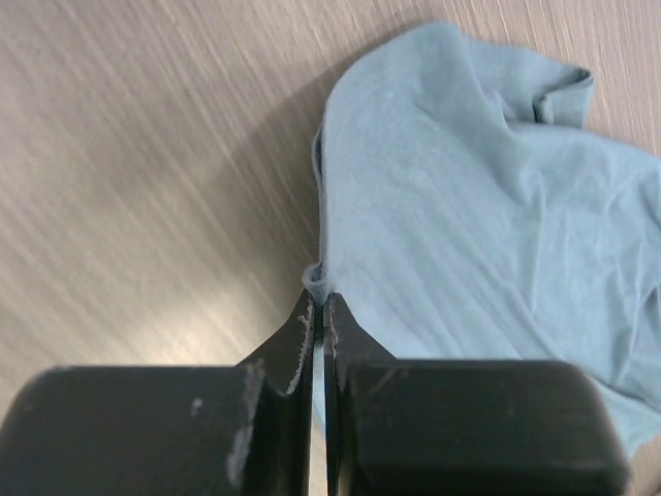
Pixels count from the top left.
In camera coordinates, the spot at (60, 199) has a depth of 18.2 cm.
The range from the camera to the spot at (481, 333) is 34.3 cm.
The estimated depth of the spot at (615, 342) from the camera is 44.8 cm.
